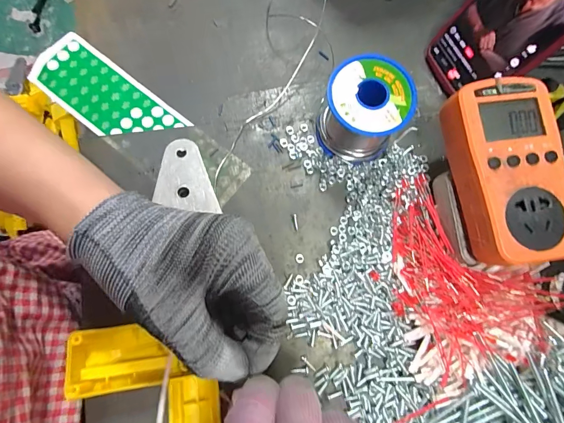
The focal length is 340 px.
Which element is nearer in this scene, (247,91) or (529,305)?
(529,305)

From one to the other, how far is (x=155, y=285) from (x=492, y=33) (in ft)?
1.057

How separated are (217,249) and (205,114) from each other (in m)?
0.183

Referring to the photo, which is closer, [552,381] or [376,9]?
[552,381]

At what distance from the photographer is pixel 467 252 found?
256 mm

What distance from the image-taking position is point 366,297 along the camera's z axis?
27.5 centimetres

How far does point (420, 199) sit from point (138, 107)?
0.872ft

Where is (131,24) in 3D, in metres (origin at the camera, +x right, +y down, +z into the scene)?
(-0.148, -0.183, 0.334)

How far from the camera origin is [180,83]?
0.320m

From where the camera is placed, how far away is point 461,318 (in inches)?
10.16

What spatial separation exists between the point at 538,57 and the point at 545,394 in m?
0.254

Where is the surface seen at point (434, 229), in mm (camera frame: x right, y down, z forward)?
(127, 15, 285)

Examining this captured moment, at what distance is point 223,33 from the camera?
336 millimetres

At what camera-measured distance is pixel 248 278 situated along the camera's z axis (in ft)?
0.570

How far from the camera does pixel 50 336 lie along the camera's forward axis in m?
0.264

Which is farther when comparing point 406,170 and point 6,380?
point 406,170

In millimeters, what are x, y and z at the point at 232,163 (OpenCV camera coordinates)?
(-44, -42, 302)

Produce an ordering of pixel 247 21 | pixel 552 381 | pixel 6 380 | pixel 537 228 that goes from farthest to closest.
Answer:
pixel 247 21 > pixel 552 381 > pixel 537 228 > pixel 6 380

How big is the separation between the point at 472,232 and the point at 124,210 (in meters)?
0.231

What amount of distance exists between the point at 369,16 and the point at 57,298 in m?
0.389

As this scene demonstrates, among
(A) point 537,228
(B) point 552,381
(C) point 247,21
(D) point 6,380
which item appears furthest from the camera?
(C) point 247,21

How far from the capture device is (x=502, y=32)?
277 millimetres

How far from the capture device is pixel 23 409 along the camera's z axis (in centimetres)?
20.9
